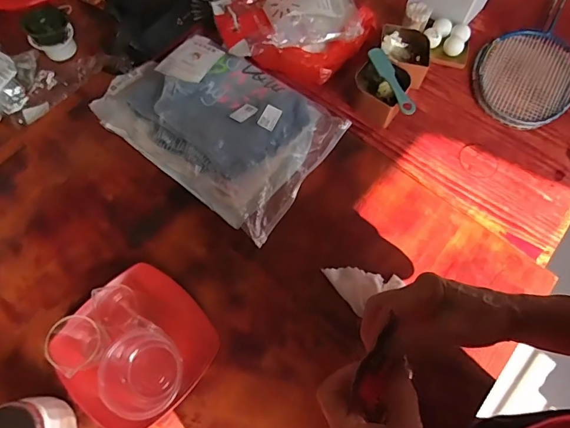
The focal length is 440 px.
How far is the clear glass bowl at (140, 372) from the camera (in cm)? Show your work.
Opposite edges: (139, 326), (139, 421)
Actual size ~ 13.2 cm
Apparent size = 421 - 326 = 95 px
Distance = focal length * actual size / apparent size = 440 * 13.2 / 95 = 61.1 cm
